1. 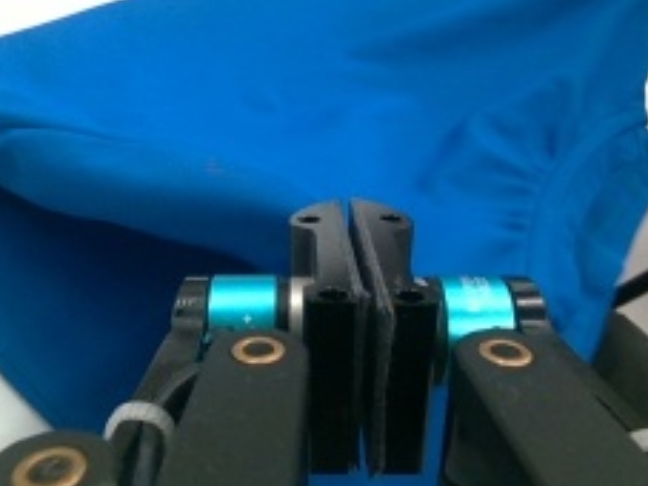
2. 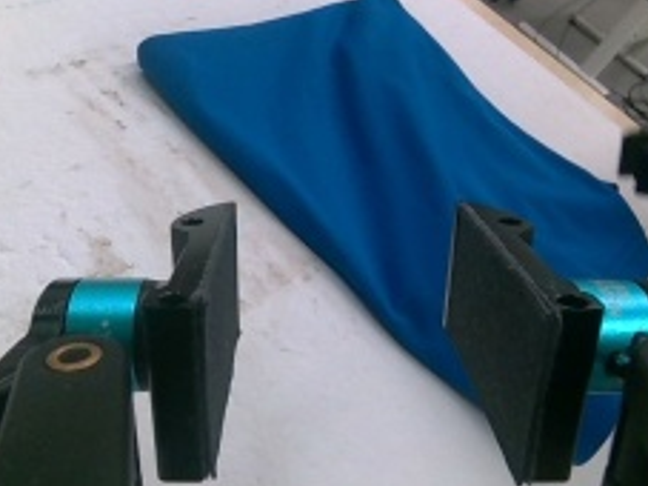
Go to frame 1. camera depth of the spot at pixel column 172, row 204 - 6.2 inches
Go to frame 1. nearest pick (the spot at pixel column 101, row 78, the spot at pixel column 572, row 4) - the spot at pixel column 101, row 78
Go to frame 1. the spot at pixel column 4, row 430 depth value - 5.8 inches
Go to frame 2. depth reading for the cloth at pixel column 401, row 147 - 11.2 inches
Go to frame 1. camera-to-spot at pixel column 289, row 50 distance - 10.8 inches
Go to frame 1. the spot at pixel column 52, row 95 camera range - 8.1 inches
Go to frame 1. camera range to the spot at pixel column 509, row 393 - 2.7 inches
